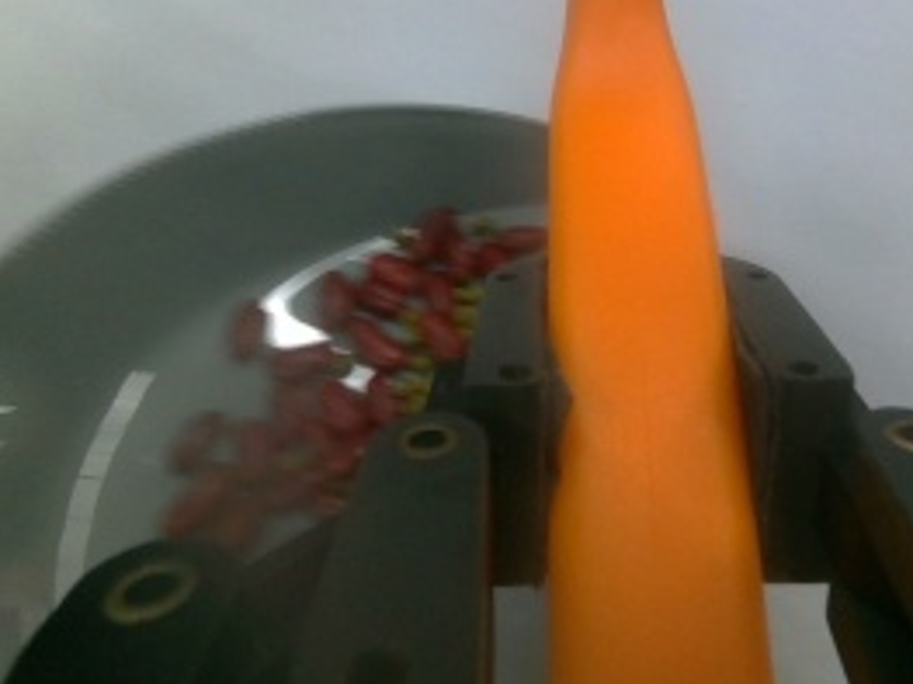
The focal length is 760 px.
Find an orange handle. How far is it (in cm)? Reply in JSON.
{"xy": [654, 532], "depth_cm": 7.6}
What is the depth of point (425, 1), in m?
0.254
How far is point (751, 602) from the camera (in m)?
0.073
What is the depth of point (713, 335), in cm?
9.0
